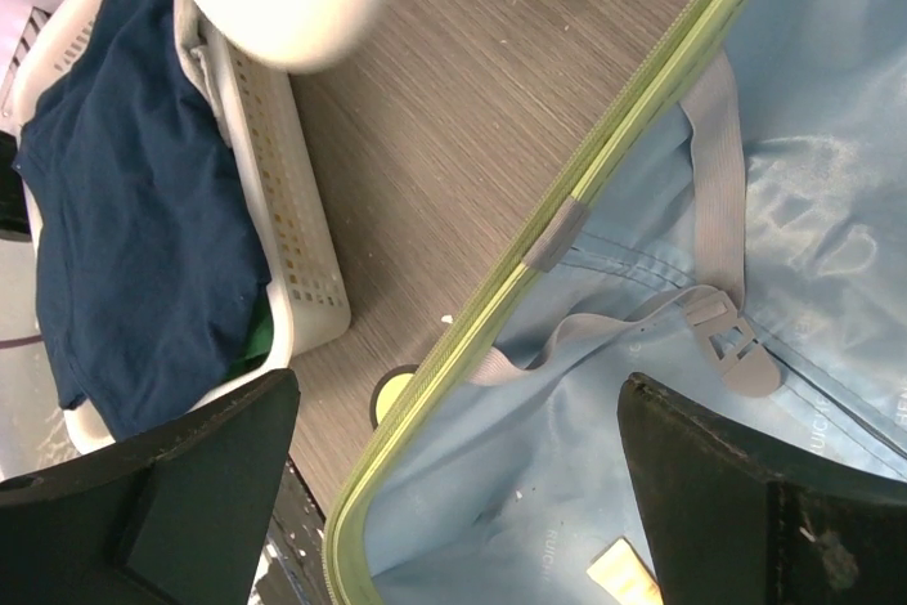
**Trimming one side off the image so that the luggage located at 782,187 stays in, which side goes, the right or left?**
left

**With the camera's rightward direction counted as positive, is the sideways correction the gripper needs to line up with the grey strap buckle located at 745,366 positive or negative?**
positive

